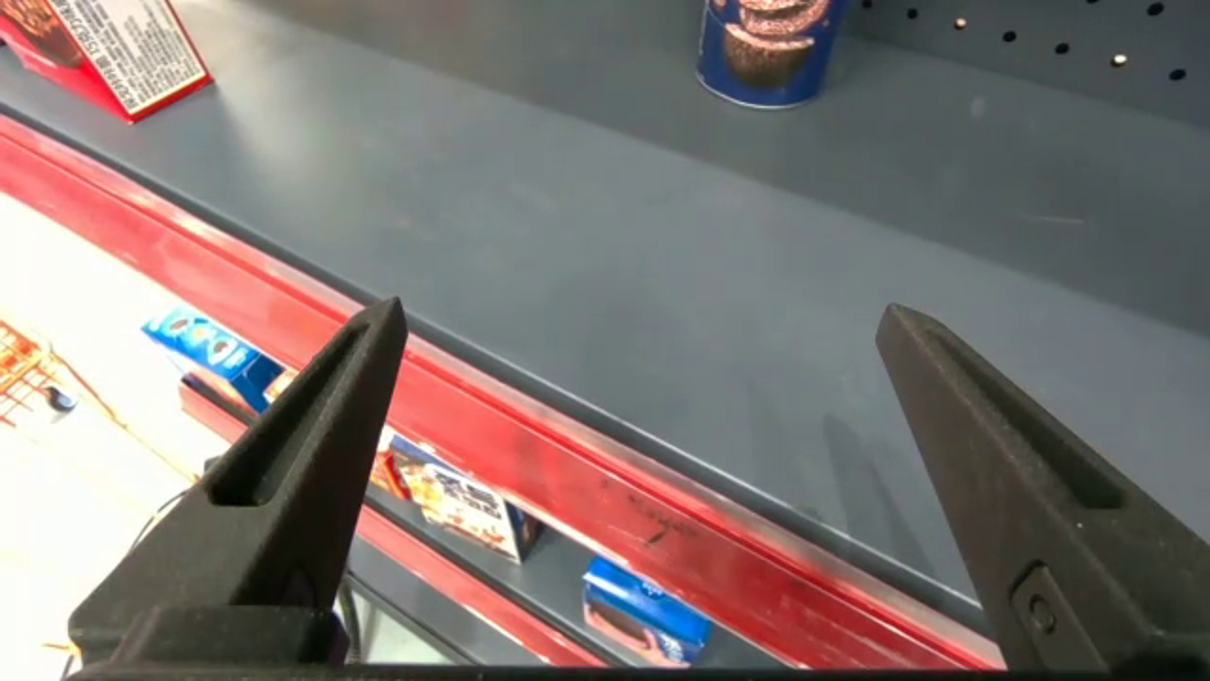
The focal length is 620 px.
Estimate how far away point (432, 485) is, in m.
0.51
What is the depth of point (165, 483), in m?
1.21
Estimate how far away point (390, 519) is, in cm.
59.8
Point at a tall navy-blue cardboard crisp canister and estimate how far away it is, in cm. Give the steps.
Location: (766, 36)
Endpoints: (700, 53), (829, 53)
Span in pixels = 829 - 700 = 129 px
True span ~ 6.2 cm
Depth = focal length * true span / span in pixels = 620 * 6.2 / 129 = 29.8 cm
